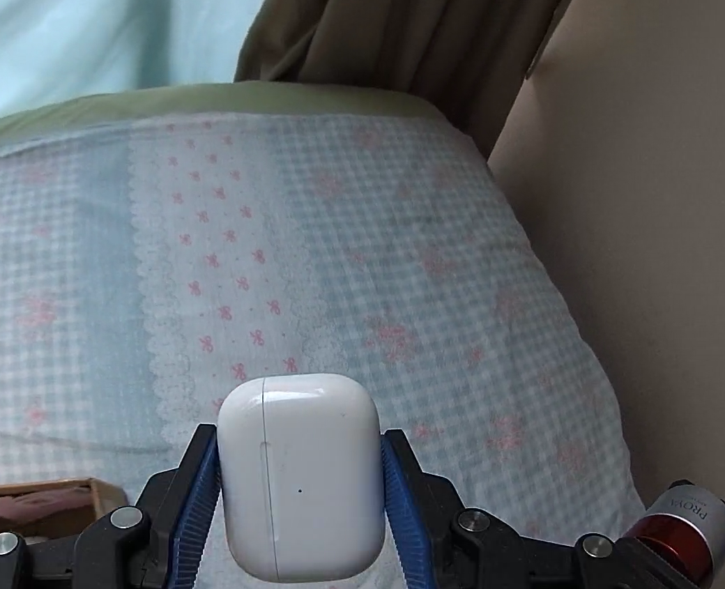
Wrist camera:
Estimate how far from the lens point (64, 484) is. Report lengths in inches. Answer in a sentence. Relative to the camera, point (64, 484) sits at a depth of 8.1 in.
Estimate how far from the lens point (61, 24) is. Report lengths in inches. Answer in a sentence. Relative to the camera, point (61, 24) sits at a depth of 20.2 in.
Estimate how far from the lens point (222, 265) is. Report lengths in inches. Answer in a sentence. Relative to the camera, point (222, 265) sits at a depth of 16.6 in.
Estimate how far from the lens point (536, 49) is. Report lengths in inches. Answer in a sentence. Relative to the camera, point (536, 49) sits at a depth of 24.8 in.
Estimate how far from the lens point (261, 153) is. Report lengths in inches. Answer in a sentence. Relative to the camera, point (261, 153) sits at a depth of 20.2 in.
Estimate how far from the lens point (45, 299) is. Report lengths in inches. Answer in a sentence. Relative to the camera, point (45, 299) sits at a depth of 13.4 in.
